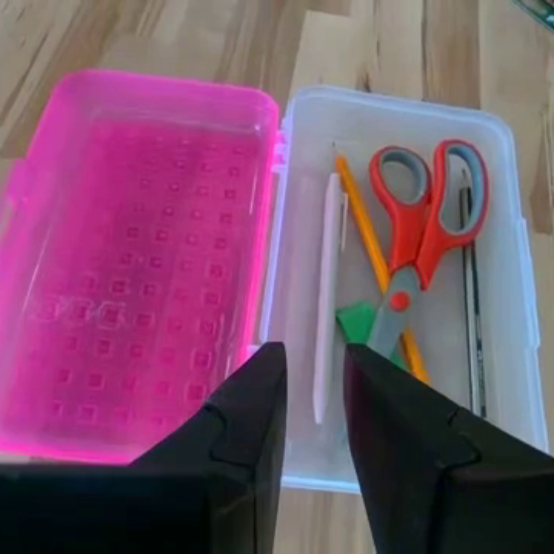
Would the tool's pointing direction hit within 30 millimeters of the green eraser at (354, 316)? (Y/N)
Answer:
N
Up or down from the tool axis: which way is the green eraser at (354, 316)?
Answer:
down
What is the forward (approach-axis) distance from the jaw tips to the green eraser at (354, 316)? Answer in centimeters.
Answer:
15.0 centimeters
